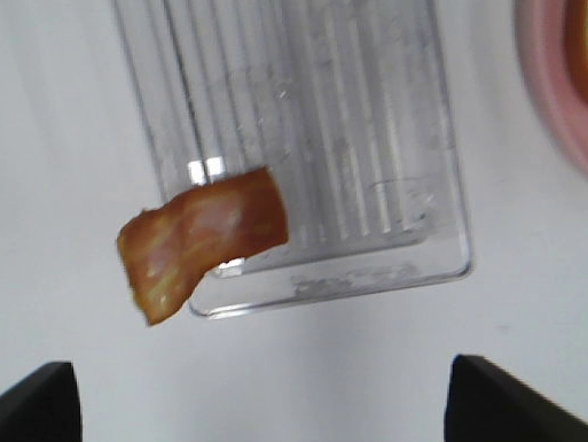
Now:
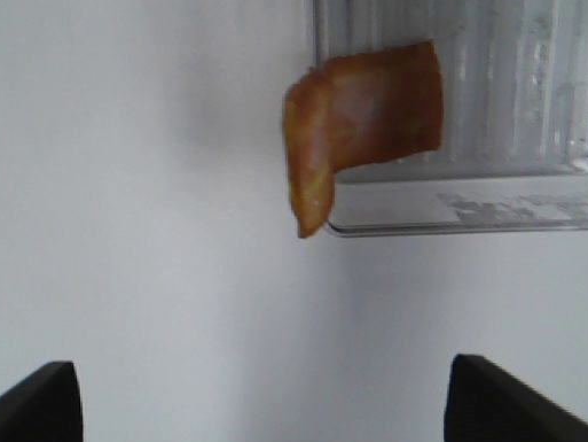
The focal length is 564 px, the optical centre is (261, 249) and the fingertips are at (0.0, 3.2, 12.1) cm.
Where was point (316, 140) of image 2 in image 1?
[156, 255]
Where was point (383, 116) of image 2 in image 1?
[240, 224]
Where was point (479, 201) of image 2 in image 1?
[317, 278]
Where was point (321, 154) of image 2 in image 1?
[164, 264]
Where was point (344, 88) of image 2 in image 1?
[204, 209]
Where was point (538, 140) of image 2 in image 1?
[361, 227]
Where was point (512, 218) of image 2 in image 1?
[333, 289]
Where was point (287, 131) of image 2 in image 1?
[122, 255]
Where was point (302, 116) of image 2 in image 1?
[135, 243]
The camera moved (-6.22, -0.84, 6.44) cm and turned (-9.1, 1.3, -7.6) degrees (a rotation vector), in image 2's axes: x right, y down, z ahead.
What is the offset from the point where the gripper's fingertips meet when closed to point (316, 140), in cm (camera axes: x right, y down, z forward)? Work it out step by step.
Same point in image 1: (156, 255)
Lens distortion: small
Corrected for the turn = (156, 255) rotated by (9.1, -1.3, 7.6) degrees = (147, 150)
Parallax in x = 147 - 316 = -169 px
Pixels from centre = 147 - 261 = -114 px
Depth = (focal length × move right - pixels from centre × move ahead) / parallax = (564 × (-6.22) - (-114) × 6.44) / (-169) = (-3508.08 - (-734.16)) / (-169) = -2773.92 / (-169) = 16.4 cm
Right of the camera = (x - centre x) × depth / focal length = (316 - 261) × 16.4 / 564 = 1.6 cm
Down from the camera = (y - centre y) × depth / focal length = (140 - 249) × 16.4 / 564 = -3.2 cm
Offset = (right, down, depth) - fingertips = (1.6, -3.2, 16.4) - (0.0, 3.2, 12.1) = (1.6, -6.4, 4.3) cm
Would the fingertips close on that exact spot? no
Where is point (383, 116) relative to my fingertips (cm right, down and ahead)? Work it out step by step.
Same point in image 1: (240, 224)
Lens distortion: small
Corrected for the turn = (240, 224) rotated by (9.1, -1.3, 7.6) degrees = (236, 130)
Parallax in x = 236 - 383 = -147 px
Pixels from centre = 236 - 261 = -25 px
Depth = (focal length × move right - pixels from centre × move ahead) / parallax = (564 × (-6.22) - (-25) × 6.44) / (-147) = (-3508.08 - (-161)) / (-147) = -3347.08 / (-147) = 22.8 cm
Right of the camera = (x - centre x) × depth / focal length = (383 - 261) × 22.8 / 564 = 4.9 cm
Down from the camera = (y - centre y) × depth / focal length = (116 - 249) × 22.8 / 564 = -5.4 cm
Offset = (right, down, depth) - fingertips = (4.9, -5.4, 22.8) - (0.0, 3.2, 12.1) = (4.9, -8.6, 10.7) cm
Would the fingertips close on that exact spot? no
